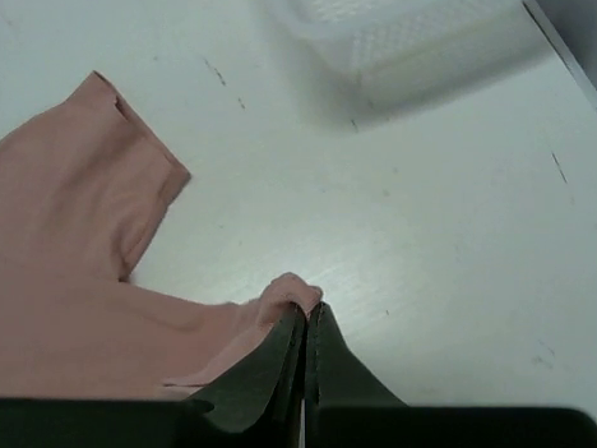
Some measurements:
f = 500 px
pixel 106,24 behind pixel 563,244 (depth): 0.136 meters.
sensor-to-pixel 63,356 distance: 0.407 meters.
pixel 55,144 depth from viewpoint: 0.471 meters.
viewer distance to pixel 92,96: 0.481 meters.
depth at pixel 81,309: 0.417 meters.
